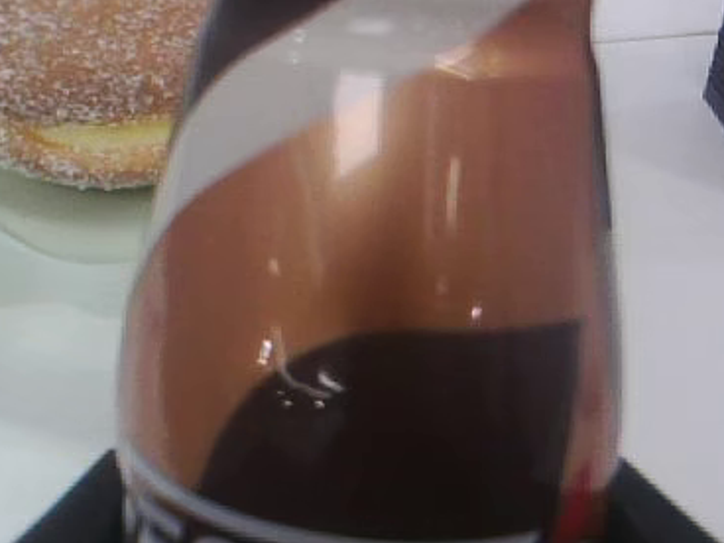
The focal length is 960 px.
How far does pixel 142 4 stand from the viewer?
0.23m

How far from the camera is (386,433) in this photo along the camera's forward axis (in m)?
0.08

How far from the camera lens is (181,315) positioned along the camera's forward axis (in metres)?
0.08

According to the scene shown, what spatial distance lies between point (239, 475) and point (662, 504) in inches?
1.84

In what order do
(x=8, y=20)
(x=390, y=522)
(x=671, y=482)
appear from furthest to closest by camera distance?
(x=8, y=20), (x=671, y=482), (x=390, y=522)

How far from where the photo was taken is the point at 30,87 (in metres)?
0.24

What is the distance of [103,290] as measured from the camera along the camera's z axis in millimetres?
237

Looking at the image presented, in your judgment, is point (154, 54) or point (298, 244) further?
point (154, 54)

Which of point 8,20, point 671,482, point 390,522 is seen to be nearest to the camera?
point 390,522

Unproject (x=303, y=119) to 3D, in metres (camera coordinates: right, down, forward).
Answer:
(-0.005, -0.013, 0.083)

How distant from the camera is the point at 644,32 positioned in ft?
1.17

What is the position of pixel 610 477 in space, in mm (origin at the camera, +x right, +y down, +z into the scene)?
(27, 22, 105)

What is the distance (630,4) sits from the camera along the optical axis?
37.5 centimetres

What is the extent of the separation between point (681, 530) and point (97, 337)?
0.16 meters

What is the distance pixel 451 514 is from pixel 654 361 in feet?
0.50

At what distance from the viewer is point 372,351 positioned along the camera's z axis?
0.265 feet

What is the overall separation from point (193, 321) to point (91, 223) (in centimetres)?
18.4

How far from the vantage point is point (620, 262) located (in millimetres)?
249

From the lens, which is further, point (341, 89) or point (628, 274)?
point (628, 274)

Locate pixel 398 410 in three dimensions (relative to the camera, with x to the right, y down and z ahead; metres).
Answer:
(0.003, 0.012, 0.080)

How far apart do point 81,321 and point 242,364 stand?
0.16 m

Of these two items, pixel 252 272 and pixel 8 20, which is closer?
pixel 252 272

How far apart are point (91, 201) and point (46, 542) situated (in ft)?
0.59
